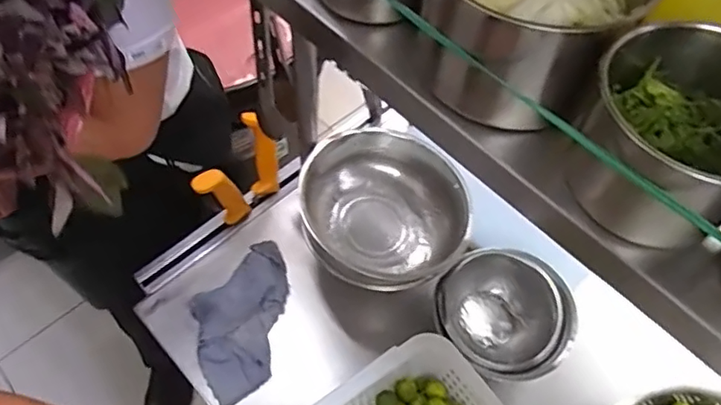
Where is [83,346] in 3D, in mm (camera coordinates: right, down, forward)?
(-804, 419, 1642)

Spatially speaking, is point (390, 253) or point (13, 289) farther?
point (13, 289)

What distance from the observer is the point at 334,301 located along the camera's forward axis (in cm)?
88.8

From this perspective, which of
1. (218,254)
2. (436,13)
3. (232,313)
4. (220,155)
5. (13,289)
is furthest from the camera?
(13,289)

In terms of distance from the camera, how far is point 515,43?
1.166 ft

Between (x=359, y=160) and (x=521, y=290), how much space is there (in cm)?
27.8

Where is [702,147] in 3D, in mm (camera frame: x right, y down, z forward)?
(208, -34, 344)

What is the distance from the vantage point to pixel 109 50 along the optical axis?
1.493 feet

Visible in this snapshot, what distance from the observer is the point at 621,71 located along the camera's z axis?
1.218 feet

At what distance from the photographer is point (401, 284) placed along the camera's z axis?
701mm

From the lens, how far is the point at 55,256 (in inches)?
50.88

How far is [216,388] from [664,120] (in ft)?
1.909

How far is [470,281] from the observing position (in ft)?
2.439

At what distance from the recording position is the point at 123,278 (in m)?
1.440

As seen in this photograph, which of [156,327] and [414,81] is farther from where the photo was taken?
[156,327]

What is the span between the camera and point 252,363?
2.331 ft

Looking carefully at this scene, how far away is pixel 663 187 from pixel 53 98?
0.416 metres

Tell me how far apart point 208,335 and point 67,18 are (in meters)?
0.427

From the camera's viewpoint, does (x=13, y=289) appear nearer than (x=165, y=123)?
No

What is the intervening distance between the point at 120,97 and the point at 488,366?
0.497 m

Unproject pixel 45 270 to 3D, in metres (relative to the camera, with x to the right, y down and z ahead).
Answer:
(-0.899, 0.195, 1.615)

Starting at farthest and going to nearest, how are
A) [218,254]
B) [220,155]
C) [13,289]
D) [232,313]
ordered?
[13,289], [220,155], [218,254], [232,313]

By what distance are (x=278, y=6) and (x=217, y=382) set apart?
1.497 feet
